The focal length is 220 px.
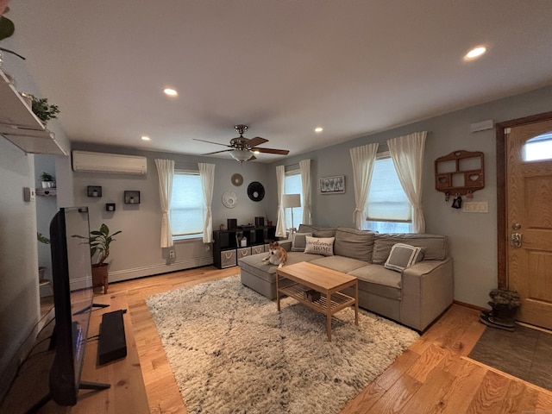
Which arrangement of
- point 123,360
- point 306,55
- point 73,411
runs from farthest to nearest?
point 306,55
point 123,360
point 73,411

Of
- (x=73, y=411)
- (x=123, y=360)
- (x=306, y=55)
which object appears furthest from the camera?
(x=306, y=55)

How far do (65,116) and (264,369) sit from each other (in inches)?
136

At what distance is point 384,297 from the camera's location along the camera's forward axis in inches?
97.1

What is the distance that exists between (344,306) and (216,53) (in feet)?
8.17

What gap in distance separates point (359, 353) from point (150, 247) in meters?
3.98

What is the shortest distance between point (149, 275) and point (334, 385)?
3903 millimetres

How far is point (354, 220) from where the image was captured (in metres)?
3.84

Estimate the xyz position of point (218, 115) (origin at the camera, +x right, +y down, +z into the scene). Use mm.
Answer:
(-690, -1106, 2682)

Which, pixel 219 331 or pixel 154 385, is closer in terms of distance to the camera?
pixel 154 385

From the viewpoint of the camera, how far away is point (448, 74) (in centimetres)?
195

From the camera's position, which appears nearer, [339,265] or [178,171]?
[339,265]

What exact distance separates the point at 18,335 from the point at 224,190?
4091 millimetres

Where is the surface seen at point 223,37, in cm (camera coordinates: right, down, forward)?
(-34, -111, 145)

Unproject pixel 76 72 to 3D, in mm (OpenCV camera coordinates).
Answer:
(-1578, -1067, 1761)

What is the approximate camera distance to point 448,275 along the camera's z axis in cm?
268

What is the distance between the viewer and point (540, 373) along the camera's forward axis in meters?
1.71

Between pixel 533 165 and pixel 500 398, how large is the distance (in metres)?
2.18

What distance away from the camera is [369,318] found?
249 cm

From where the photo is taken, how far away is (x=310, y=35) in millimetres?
1454

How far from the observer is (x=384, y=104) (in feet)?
8.34

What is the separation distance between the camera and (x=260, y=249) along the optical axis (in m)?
5.10

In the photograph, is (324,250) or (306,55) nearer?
(306,55)
